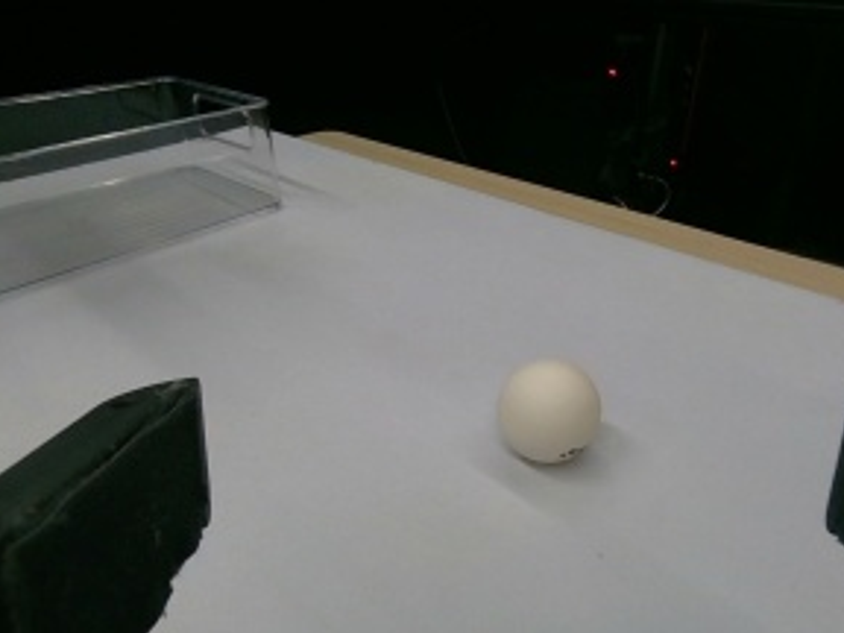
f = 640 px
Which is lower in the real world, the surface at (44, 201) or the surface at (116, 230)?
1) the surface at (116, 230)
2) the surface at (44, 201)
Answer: 1
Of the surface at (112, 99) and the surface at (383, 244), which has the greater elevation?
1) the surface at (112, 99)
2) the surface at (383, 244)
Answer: 1
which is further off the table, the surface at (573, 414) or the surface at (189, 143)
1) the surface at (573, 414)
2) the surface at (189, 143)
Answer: 2
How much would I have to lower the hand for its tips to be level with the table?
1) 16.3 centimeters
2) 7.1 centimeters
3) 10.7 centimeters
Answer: 3
